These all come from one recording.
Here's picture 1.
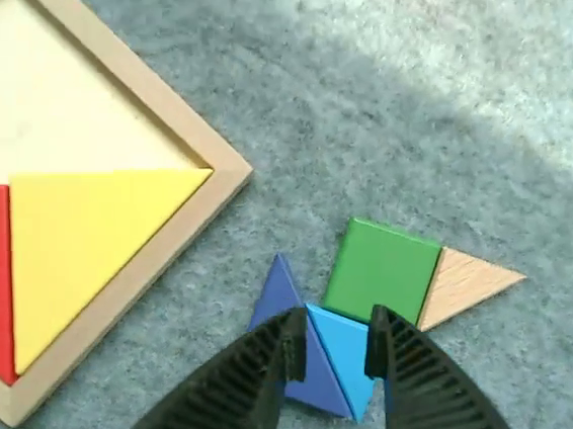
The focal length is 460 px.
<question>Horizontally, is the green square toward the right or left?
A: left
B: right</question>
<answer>B: right</answer>
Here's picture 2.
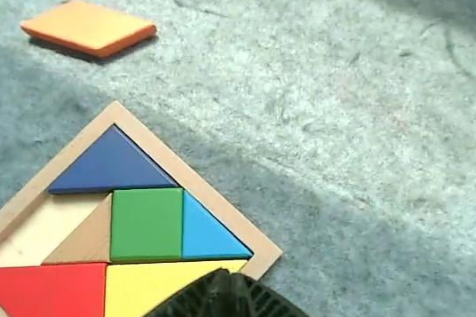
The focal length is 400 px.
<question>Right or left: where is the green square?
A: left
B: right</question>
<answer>A: left</answer>
